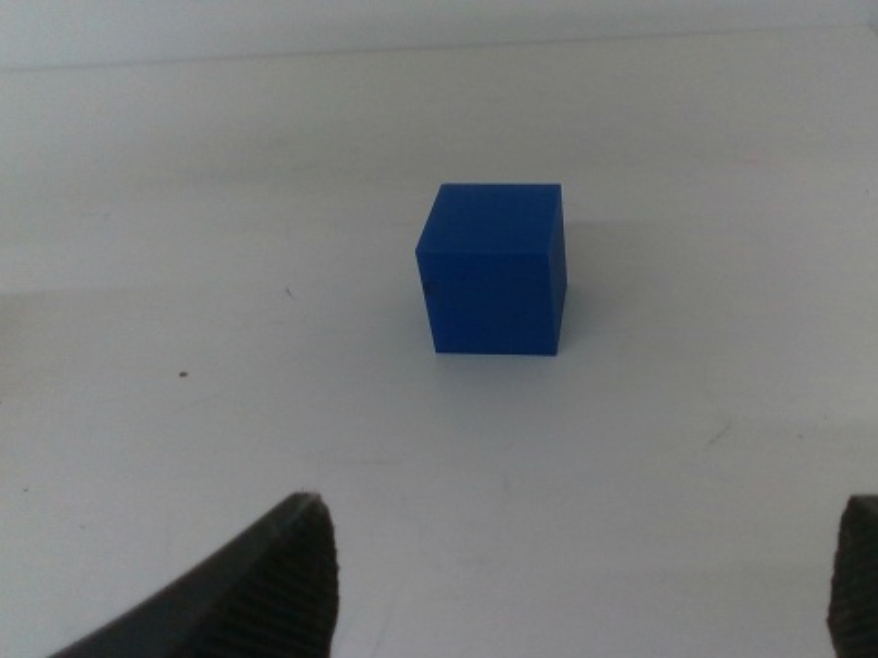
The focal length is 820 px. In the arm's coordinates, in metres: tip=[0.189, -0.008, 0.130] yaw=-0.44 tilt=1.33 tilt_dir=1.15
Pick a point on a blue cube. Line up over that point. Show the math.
Blue cube: at (491, 269)
Going straight down, the gripper lands: below the picture
Gap right in the picture ≈ -0.030 m
Gap up in the picture ≈ 0.191 m
Picture right, in the arm's axes = (cos(yaw), sin(yaw)) = (cos(-0.44), sin(-0.44)) = (0.905, -0.426)
Picture up, in the arm's axes = (-sin(yaw), cos(yaw)) = (0.426, 0.905)
Move = gap right × picture right + gap up × picture up = -0.030 × (0.905, -0.426) + 0.191 × (0.426, 0.905) = (0.054, 0.186) m
Target = tip + move = (0.189, -0.008) + (0.054, 0.186) = (0.243, 0.178) m
Length of the move = √(0.054² + 0.186²) = 0.194 m
Already lined up (within 0.02 m)? 0.194 ≥ 0.02, so no
